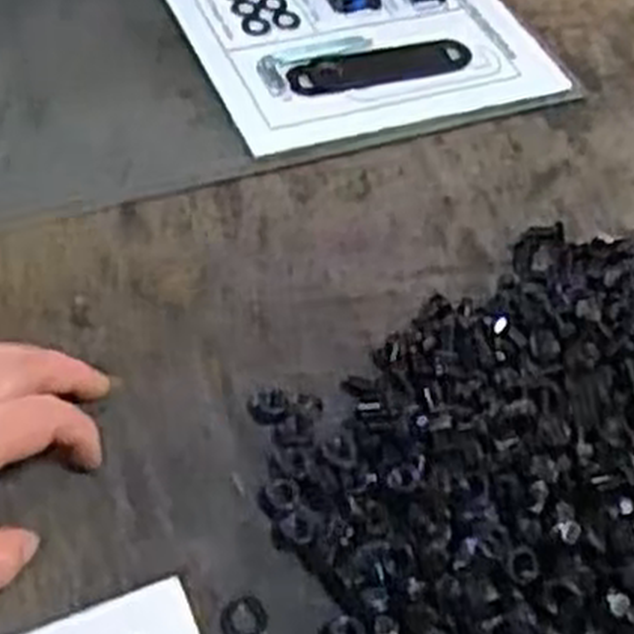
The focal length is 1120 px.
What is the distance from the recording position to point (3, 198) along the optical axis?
606 mm

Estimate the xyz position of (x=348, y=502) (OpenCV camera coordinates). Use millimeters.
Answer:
(14, 80, 509)

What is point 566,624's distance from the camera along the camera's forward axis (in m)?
0.465

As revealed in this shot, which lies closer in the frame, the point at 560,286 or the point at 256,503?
the point at 256,503

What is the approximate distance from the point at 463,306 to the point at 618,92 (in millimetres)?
246

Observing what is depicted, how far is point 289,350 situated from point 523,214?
0.173m

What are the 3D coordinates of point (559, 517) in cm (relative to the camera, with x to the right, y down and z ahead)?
(9.9, 8.1, 47.9)

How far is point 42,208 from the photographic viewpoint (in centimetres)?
60.3

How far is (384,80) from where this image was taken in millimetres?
703

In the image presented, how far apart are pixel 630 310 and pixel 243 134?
0.244 metres

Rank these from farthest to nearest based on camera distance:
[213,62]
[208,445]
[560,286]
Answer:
[213,62], [560,286], [208,445]

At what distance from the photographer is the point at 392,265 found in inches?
24.37

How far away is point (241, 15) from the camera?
0.729 metres

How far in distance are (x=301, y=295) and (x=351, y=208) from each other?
0.078 m

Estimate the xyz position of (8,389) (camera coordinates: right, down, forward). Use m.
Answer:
(-0.132, 0.030, 0.481)

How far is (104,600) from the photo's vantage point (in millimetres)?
473

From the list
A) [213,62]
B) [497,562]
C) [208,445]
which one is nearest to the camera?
[497,562]

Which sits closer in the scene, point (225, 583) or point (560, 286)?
point (225, 583)

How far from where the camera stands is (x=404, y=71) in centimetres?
71.1

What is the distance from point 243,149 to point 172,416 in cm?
19.0

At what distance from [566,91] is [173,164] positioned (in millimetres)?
268

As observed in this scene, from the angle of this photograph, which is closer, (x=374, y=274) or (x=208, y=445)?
(x=208, y=445)

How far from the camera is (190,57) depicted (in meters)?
0.710
